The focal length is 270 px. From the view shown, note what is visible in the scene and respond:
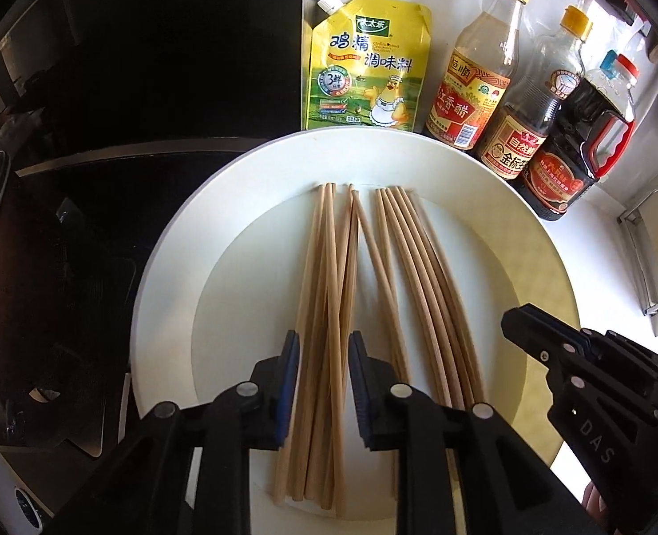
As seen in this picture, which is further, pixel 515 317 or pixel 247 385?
pixel 515 317

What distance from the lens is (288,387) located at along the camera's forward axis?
0.087 meters

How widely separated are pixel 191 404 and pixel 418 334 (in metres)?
0.159

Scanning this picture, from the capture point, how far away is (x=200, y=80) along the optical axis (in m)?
0.197

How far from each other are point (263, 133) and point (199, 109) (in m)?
0.078

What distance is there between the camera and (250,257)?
19.3 centimetres

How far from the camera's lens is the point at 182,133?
0.845 feet

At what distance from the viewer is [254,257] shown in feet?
0.634

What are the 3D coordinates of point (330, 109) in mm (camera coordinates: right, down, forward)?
(2, -177, 269)

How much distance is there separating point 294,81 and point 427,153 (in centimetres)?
13.7

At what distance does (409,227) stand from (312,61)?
0.202 m

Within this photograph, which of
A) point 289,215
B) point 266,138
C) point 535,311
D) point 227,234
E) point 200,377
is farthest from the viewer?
point 266,138

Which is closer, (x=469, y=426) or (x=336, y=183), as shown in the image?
(x=469, y=426)

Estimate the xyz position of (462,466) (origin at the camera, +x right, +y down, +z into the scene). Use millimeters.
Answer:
(39, 57, 56)

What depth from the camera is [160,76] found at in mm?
186

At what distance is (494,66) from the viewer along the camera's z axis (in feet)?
0.541

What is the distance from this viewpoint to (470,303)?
0.193 meters

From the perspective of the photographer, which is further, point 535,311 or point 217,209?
point 217,209

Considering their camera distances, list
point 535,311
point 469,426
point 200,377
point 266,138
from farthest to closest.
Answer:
point 266,138
point 200,377
point 535,311
point 469,426

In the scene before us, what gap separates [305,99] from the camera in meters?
0.264

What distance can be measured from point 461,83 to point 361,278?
8.28 inches

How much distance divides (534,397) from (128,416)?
32.4 centimetres

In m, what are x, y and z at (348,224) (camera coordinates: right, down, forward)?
(0.015, -0.033, 0.205)
